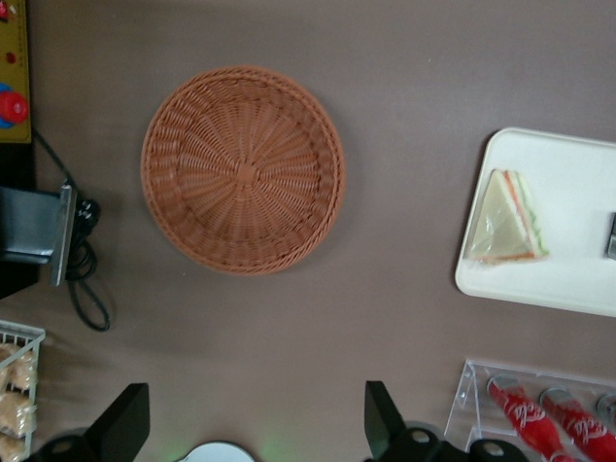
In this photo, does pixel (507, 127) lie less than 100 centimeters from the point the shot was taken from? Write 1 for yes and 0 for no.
1
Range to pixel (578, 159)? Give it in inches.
22.4 inches
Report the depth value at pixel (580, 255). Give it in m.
0.602 meters
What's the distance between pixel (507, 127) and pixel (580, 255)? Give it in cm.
24.3 centimeters
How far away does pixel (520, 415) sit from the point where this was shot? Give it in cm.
56.5 centimeters
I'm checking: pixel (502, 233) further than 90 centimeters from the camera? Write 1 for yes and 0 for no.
0
